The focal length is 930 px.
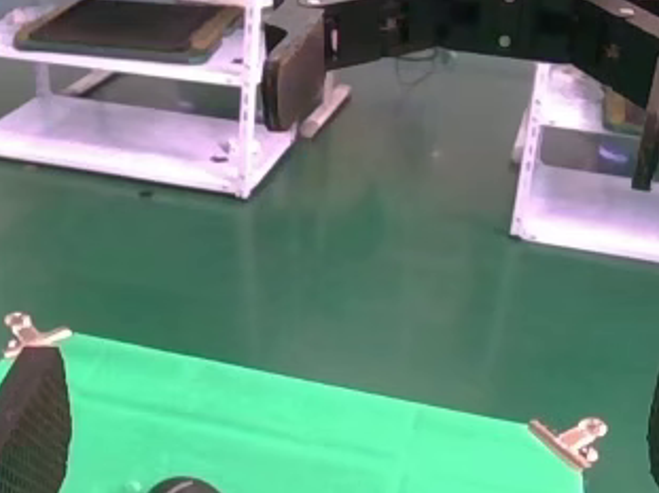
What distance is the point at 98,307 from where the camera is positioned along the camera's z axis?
2.204 metres

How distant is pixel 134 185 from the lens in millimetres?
2791

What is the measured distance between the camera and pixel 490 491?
2.968ft

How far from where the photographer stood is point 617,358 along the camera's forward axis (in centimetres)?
213.0

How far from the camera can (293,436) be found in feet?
3.141

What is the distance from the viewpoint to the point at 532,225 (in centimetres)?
261.2

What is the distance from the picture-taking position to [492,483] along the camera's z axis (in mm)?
913

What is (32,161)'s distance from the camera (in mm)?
2883
